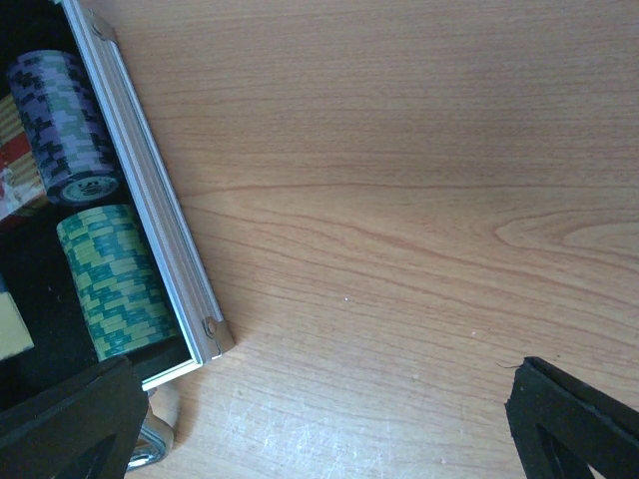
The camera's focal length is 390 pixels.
Q: The metal handle on the left side of the tool?
[a] Yes
[b] No
A: a
Q: Say the depth of the metal handle.
[a] 19.6cm
[b] 35.6cm
[c] 64.6cm
A: a
Q: How big a vertical shift, in the gripper's frame, aims the gripper at the metal handle?
[a] down by 10.2cm
[b] up by 10.2cm
A: a
